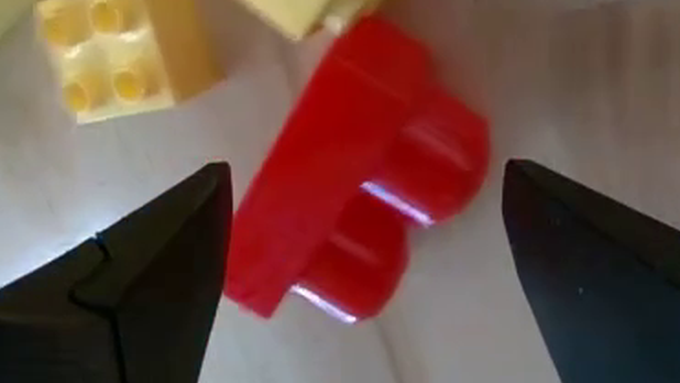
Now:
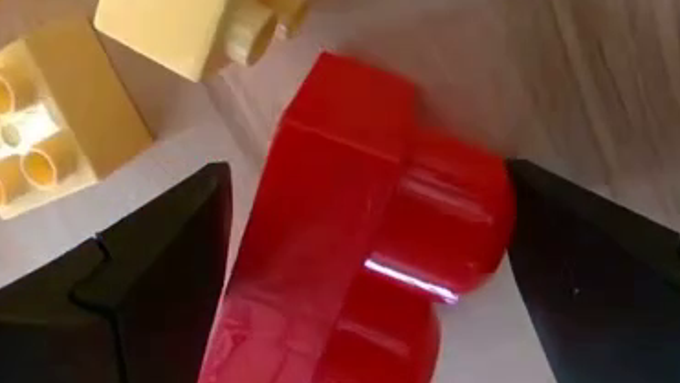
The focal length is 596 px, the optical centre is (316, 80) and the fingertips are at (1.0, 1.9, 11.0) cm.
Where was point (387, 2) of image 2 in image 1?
[451, 4]
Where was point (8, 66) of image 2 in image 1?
out of view
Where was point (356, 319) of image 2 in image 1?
[346, 234]
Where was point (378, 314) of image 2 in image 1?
[365, 228]
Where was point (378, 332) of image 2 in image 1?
[361, 246]
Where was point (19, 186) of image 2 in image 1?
[103, 97]
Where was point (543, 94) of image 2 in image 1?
[563, 104]
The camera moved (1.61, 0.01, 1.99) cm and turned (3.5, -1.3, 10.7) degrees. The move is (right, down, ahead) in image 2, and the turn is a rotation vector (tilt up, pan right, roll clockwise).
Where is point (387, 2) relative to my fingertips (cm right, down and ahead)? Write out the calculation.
Same point in image 1: (451, 4)
Lens distortion: small
Corrected for the turn = (451, 4) rotated by (-3.5, 1.3, -10.7) degrees = (451, 15)
Parallax in x = 451 - 387 = 64 px
Pixels from centre = 451 - 316 = 135 px
Depth = (focal length * move right - pixels from centre * move ahead) / parallax = (596 * 1.61 - 135 * 1.99) / 64 = (959.56 - 268.65) / 64 = 690.91 / 64 = 10.8 cm
Right of the camera = (x - centre x) * depth / focal length = (387 - 316) * 10.8 / 596 = 1.3 cm
Down from the camera = (y - centre y) * depth / focal length = (2 - 80) * 10.8 / 596 = -1.4 cm
Offset = (right, down, depth) - fingertips = (1.3, -1.4, 10.8) - (1.0, 1.9, 11.0) = (0.3, -3.3, -0.2) cm
If I closed now, would that point be between the fingertips? no
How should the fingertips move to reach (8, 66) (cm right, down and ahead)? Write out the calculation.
Same point in image 1: out of view, so can't triangulate
Estimated depth ≈ 11.4 cm
Right of the camera = (x - centre x) * depth / focal length = (8 - 316) * 11.4 / 596 = -5.9 cm
Down from the camera = (y - centre y) * depth / focal length = (66 - 80) * 11.4 / 596 = -0.3 cm
Offset = (right, down, depth) - fingertips = (-5.9, -0.3, 11.4) - (1.0, 1.9, 11.0) = (-6.9, -2.2, 0.4) cm
If I closed now, would that point be between the fingertips? no
